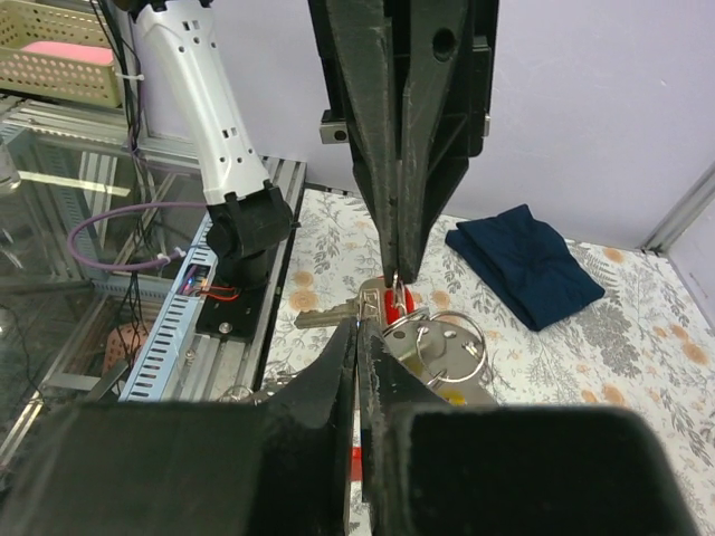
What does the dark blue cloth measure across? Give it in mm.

210 millimetres

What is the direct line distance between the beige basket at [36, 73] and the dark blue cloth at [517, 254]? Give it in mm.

891 millimetres

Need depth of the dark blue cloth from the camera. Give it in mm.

699 millimetres

